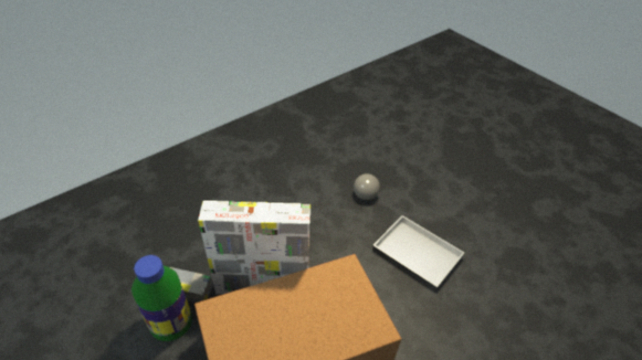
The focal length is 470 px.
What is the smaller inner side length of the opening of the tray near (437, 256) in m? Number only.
0.075
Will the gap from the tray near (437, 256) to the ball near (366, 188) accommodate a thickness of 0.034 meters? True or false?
True.
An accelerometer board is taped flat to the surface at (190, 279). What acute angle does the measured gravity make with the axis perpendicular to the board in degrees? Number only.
0
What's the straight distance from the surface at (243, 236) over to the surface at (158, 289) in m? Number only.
0.113
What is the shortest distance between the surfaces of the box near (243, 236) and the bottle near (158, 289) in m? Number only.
0.041
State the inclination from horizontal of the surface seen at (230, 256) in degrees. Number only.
90
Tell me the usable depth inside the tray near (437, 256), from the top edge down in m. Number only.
0.012
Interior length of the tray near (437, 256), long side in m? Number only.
0.106
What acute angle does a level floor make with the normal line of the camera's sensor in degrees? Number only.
45
